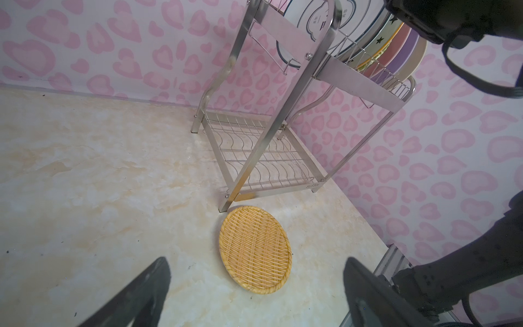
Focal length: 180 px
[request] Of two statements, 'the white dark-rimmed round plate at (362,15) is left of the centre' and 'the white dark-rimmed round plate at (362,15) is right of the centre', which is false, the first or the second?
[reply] the first
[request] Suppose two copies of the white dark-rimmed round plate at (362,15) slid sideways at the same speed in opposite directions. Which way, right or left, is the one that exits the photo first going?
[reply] right
